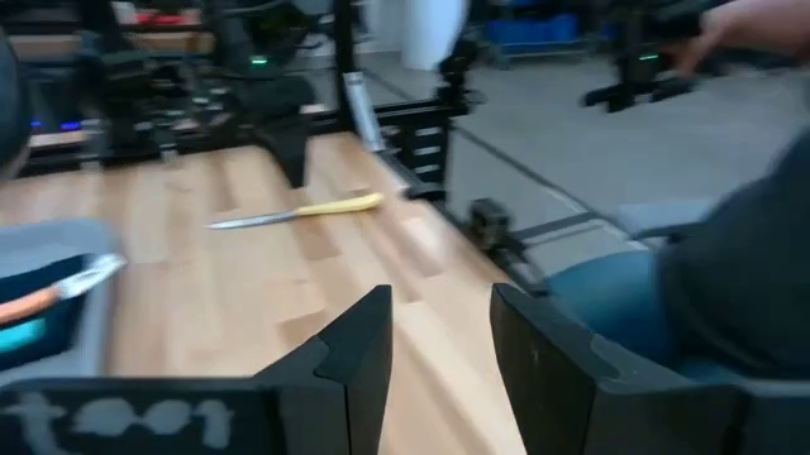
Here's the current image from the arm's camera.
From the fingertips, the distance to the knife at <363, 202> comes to forty-four centimetres.
